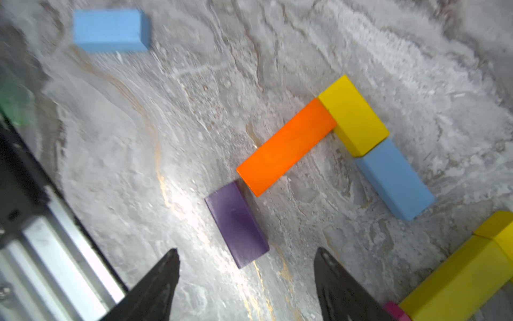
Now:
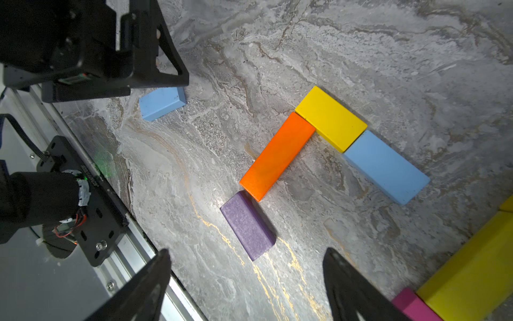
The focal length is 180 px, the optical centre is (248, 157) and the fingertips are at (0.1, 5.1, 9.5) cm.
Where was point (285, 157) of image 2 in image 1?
[297, 150]
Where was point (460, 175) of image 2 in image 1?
[450, 198]
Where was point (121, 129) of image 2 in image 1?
[55, 58]
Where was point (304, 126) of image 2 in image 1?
[326, 118]
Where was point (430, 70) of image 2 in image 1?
[444, 93]
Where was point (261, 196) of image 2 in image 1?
[261, 191]
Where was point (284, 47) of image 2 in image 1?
[312, 20]
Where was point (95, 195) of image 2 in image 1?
out of view
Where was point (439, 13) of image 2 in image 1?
[460, 41]
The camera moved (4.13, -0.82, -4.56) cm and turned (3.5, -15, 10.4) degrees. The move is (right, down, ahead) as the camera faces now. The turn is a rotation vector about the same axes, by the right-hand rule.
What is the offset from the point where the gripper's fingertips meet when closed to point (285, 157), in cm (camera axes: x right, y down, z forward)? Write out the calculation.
Match in image 1: (297, 150)
Lens distortion: small
With the camera's turn undone = (297, 150) rotated by (-3.5, 15, -10.4) degrees = (351, 147)
Parallax in x = 351 − 285 = 66 px
Pixels from centre = 351 − 248 = 103 px
Depth = (focal length × move right − pixels from centre × move ahead) ÷ parallax = (180 × 4.13 − 103 × (-4.56)) ÷ 66 = (743.4 − (-469.68)) ÷ 66 = 1213.08 ÷ 66 = 18.4 cm
Right of the camera = (x − centre x) × depth ÷ focal length = (285 − 248) × 18.4 ÷ 180 = 3.8 cm
Down from the camera = (y − centre y) × depth ÷ focal length = (157 − 157) × 18.4 ÷ 180 = 0.0 cm
Offset = (right, down, depth) − fingertips = (3.8, 0.0, 18.4) − (0.1, 5.1, 9.5) = (3.7, -5.1, 8.9) cm
Would closing now pinch that exact spot? no
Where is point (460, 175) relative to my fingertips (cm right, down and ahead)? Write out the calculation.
Match in image 1: (450, 198)
Lens distortion: small
With the camera's turn undone = (450, 198) rotated by (-3.5, 15, -10.4) degrees = (619, 171)
Parallax in x = 619 − 460 = 159 px
Pixels from centre = 619 − 248 = 371 px
Depth = (focal length × move right − pixels from centre × move ahead) ÷ parallax = (180 × 4.13 − 371 × (-4.56)) ÷ 159 = (743.4 − (-1691.76)) ÷ 159 = 2435.16 ÷ 159 = 15.3 cm
Right of the camera ≈ 18.1 cm
Down from the camera ≈ 1.4 cm
Offset = (right, down, depth) − fingertips = (18.1, 1.4, 15.3) − (0.1, 5.1, 9.5) = (18.0, -3.7, 5.8) cm
Would closing now pinch that exact spot? no
